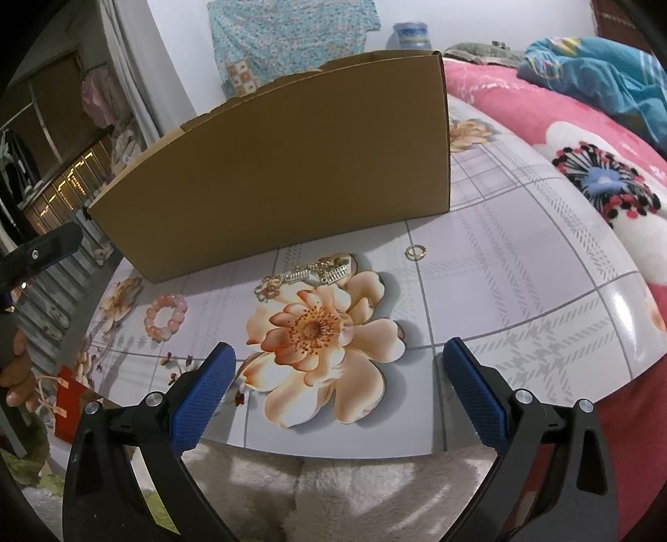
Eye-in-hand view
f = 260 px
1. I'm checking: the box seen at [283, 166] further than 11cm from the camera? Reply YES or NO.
YES.
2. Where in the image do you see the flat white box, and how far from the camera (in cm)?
Not in frame.
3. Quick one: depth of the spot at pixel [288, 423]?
10.9cm.
